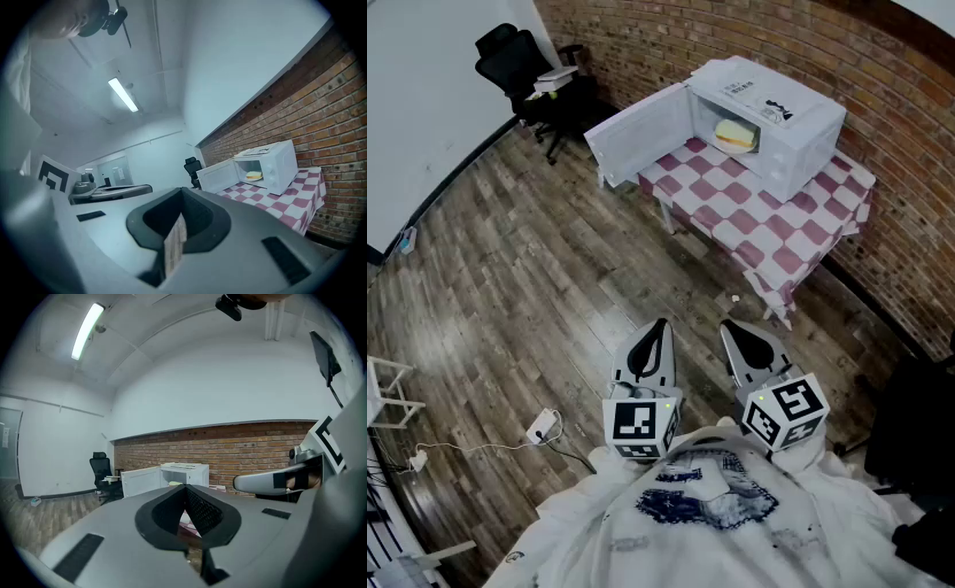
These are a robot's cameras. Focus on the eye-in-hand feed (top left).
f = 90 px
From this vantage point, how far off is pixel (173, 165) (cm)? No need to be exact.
Roughly 299 cm from the viewpoint.

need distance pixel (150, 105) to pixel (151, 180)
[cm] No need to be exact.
It comes to 270 cm.

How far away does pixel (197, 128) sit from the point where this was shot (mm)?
About 2175 mm from the camera.

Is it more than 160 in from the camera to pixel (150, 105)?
nope

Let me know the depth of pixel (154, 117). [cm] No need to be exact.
It's roughly 319 cm from the lens.

